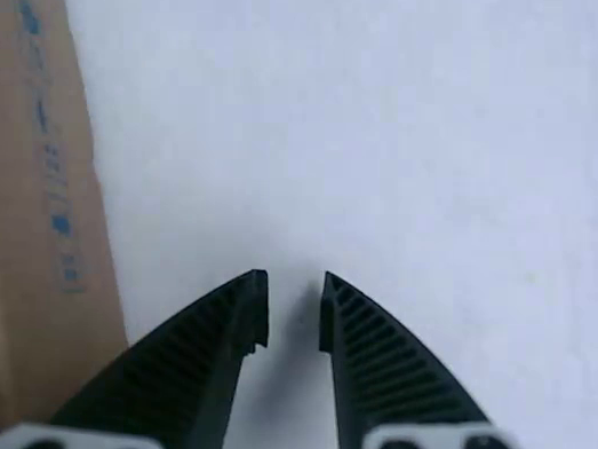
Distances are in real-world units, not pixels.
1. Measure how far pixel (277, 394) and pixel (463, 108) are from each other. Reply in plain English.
I get 10.6 centimeters.
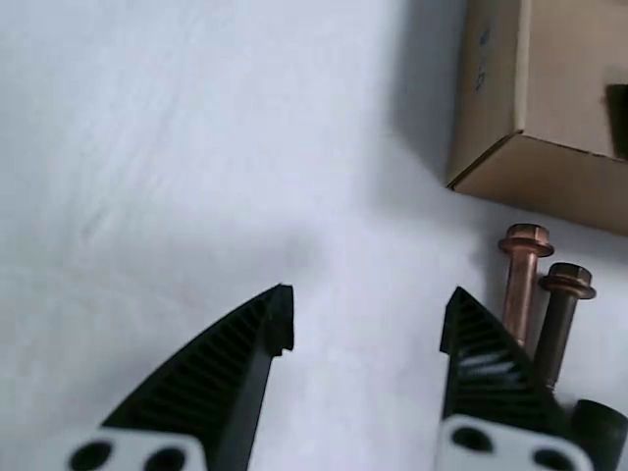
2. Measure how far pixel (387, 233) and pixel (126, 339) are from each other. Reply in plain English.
I get 11.2 centimeters.
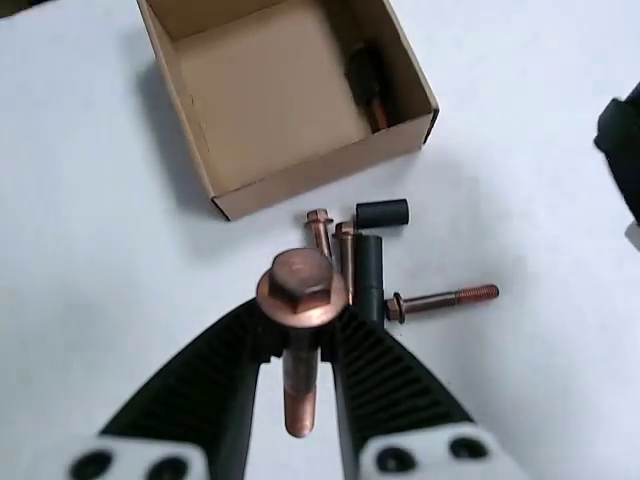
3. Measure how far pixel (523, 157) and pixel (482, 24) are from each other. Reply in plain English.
I get 10.8 centimeters.
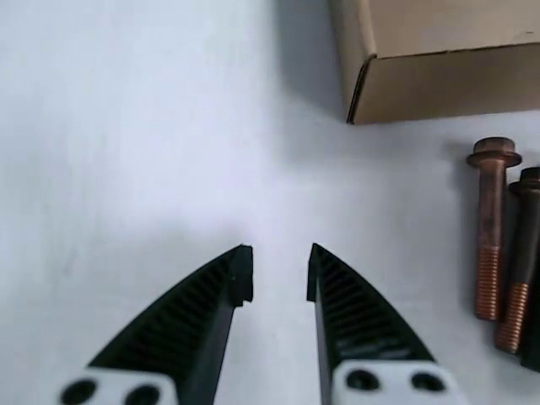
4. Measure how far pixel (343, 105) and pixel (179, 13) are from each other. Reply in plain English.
I get 10.8 centimeters.
